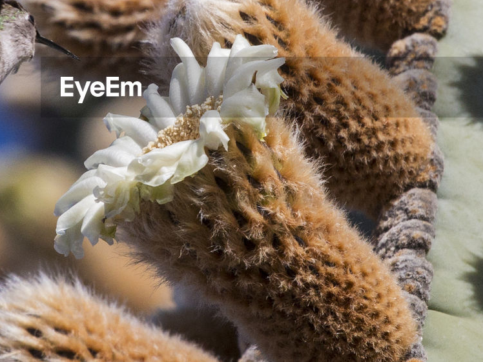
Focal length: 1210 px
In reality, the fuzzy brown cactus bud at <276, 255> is 3.3 cm wide.
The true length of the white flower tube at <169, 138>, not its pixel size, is 6.1 cm.
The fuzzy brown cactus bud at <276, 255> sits 25.0 cm from the camera.
